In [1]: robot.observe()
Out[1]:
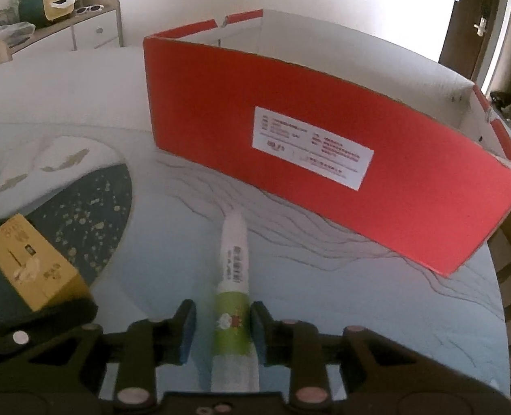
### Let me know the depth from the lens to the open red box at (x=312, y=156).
7.4 inches

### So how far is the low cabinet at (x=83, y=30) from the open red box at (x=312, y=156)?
41.0 inches

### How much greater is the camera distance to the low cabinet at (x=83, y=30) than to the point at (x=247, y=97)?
23.9 inches

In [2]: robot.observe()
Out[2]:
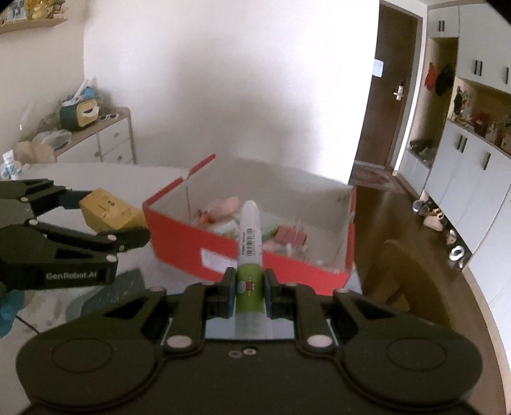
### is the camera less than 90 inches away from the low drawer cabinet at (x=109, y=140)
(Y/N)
Y

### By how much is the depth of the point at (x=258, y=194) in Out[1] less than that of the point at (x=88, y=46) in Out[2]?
24.4 inches

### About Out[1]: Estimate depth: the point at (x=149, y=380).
2.4 inches

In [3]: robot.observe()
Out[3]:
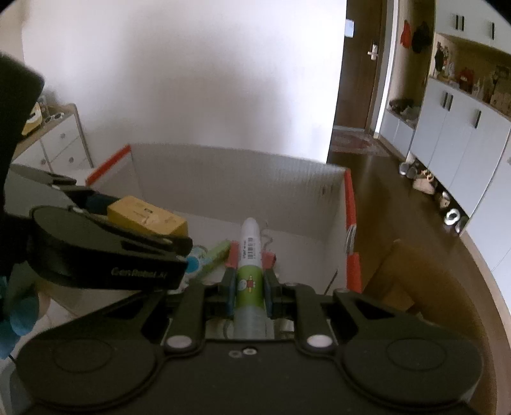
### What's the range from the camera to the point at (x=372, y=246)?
48.4 inches

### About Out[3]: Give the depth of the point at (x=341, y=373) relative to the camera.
1.8 inches

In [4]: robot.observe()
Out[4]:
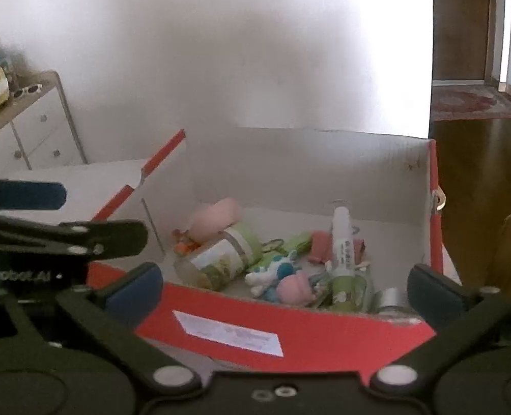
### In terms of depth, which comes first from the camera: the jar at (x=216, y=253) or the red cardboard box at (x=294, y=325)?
the red cardboard box

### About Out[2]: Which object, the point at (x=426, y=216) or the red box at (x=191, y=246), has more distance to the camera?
the point at (x=426, y=216)

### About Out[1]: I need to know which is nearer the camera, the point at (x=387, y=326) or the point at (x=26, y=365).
the point at (x=26, y=365)

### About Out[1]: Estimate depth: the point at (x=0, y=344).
2.8 inches

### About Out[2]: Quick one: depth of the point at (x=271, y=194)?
17.4 inches

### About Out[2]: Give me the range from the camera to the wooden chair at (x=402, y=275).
14.3 inches

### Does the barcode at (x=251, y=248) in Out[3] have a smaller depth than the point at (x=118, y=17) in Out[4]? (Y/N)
Y

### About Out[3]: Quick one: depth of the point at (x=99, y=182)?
9.0 inches

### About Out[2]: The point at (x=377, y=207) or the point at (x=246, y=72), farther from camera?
the point at (x=377, y=207)

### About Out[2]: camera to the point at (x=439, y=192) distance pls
64.9 inches

